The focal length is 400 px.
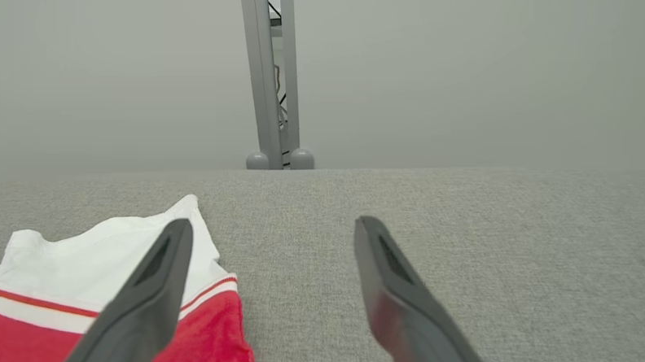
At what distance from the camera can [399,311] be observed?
0.267 ft

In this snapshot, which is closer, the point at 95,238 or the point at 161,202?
the point at 95,238

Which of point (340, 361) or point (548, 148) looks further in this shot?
point (548, 148)

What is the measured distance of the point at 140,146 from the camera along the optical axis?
2.029ft

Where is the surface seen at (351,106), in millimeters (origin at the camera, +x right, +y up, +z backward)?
(40, 108, -596)

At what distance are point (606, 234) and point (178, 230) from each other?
295 mm

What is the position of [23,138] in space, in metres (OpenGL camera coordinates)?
(-0.501, 0.069, -0.609)

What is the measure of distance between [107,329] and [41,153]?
28.21 inches

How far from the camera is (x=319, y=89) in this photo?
58.0cm

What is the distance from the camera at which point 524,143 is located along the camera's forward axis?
0.621 metres

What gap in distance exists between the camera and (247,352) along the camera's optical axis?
179 millimetres

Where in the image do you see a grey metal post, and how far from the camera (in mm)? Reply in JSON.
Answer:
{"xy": [261, 32], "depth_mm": 523}

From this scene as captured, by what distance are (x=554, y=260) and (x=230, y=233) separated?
0.665 ft

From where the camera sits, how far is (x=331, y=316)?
218 millimetres

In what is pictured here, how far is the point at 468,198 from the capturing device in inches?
12.87

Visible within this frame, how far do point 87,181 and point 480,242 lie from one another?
322mm

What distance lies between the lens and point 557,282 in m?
0.247
